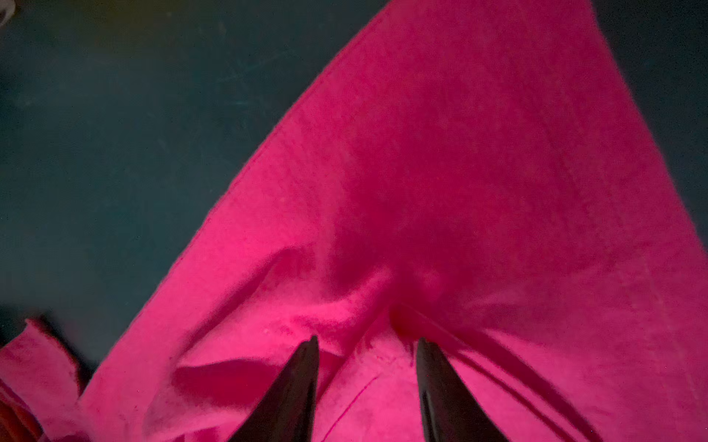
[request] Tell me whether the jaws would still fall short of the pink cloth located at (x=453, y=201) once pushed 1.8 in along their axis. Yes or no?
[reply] No
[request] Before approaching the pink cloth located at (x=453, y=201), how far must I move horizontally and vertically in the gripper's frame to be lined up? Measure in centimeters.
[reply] The in-plane displacement from the gripper axis to the pink cloth located at (x=453, y=201) amounts to 3.6 cm to the right and 5.1 cm up.
